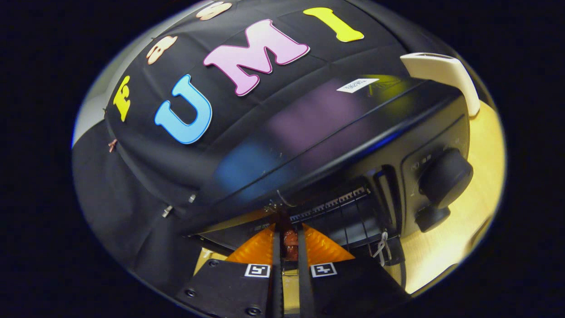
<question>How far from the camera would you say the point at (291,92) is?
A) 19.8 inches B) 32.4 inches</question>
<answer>A</answer>
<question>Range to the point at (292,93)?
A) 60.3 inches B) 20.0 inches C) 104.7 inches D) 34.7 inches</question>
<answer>B</answer>
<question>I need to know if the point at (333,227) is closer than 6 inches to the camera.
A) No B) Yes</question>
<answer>A</answer>
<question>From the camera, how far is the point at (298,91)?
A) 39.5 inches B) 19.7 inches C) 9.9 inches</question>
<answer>B</answer>
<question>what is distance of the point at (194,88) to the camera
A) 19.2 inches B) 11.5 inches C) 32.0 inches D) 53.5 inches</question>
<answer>A</answer>
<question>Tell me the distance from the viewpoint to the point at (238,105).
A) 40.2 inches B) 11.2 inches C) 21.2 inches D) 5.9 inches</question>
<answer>C</answer>
